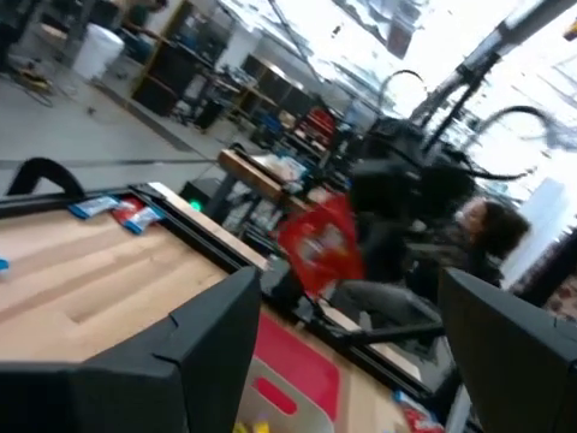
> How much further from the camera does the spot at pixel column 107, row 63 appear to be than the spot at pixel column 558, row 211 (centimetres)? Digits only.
87
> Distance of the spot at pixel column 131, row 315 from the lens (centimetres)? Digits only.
51
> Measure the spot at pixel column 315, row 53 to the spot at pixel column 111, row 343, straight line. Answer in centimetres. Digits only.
501
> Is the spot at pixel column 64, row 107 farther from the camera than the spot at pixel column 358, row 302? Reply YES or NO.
YES
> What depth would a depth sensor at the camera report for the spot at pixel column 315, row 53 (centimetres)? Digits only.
492
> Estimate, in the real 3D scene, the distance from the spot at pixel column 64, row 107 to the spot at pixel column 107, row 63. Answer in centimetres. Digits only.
136
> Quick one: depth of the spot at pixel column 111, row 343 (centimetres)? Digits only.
45
